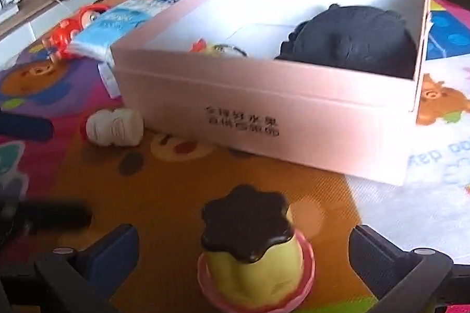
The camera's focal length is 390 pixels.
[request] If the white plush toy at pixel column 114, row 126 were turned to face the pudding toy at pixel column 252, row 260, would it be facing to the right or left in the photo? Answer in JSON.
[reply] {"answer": "right"}
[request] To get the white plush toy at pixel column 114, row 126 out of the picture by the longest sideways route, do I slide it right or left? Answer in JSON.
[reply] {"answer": "right"}
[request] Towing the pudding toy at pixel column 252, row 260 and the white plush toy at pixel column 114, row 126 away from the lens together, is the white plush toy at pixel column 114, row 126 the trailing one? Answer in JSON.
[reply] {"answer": "no"}
